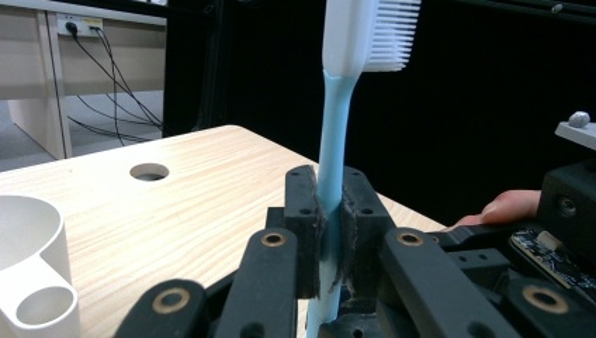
> How far would I have to move to get from the cup at (28, 269) to the upright toothbrush at (335, 141) in a straight line?
Options: 8cm | 16cm | 23cm | 11cm
16cm
> Along the viewing direction, how far away is the cup at (28, 269)?
Options: 29cm | 10cm | 20cm | 14cm
14cm
> i need the depth for the spot at pixel (547, 216)
Options: 13cm | 22cm
13cm
> Quick one: the upright toothbrush at (335, 141) or the spot at pixel (257, 76), which is farther out from the camera?
Options: the spot at pixel (257, 76) | the upright toothbrush at (335, 141)
the spot at pixel (257, 76)
> Please report the distance between the lens and the spot at pixel (175, 148).
Options: 48cm | 74cm | 115cm
48cm
